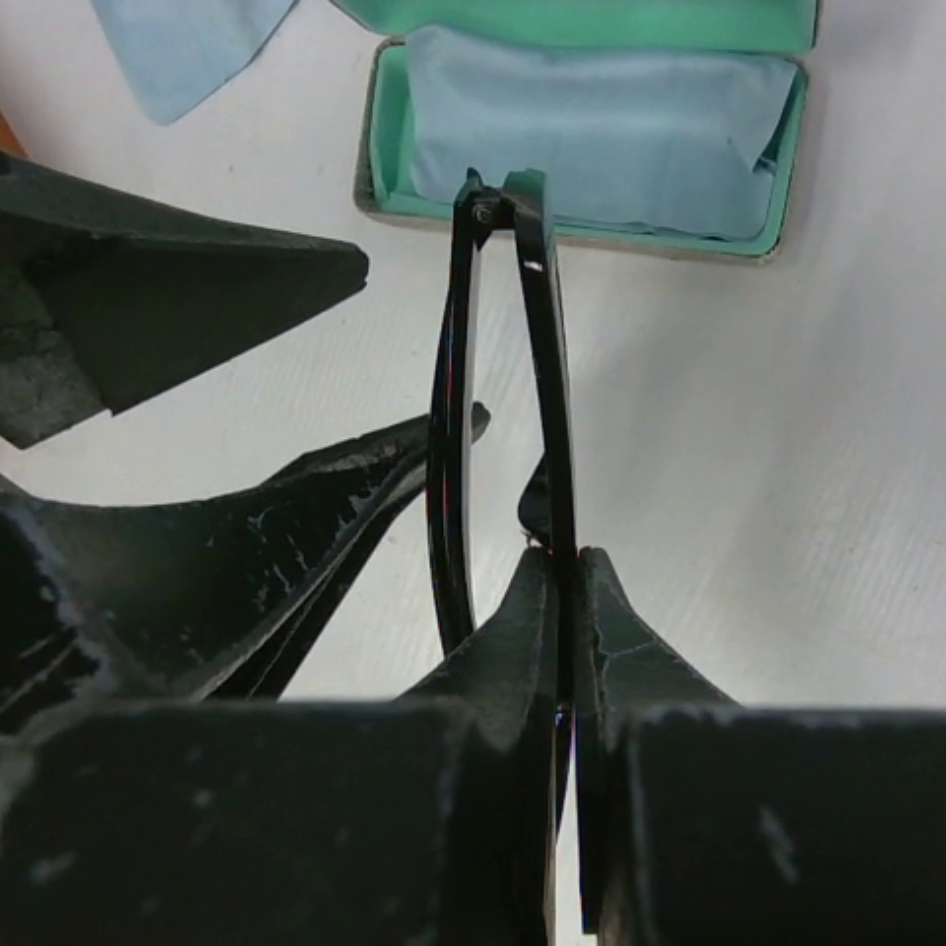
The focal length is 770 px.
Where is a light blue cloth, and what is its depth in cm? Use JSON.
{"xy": [647, 138], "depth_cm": 27.5}
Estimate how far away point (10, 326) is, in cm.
11.4
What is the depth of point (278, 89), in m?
0.315
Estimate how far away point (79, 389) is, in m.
0.139
